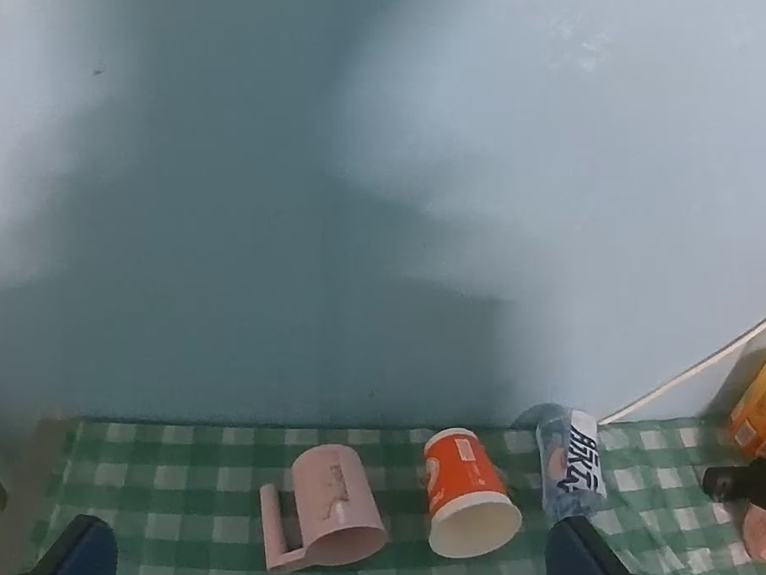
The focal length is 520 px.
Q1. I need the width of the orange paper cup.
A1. 7.1 cm.

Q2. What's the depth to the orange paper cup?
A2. 44.3 cm.

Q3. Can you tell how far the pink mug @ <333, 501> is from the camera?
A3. 43.8 cm.

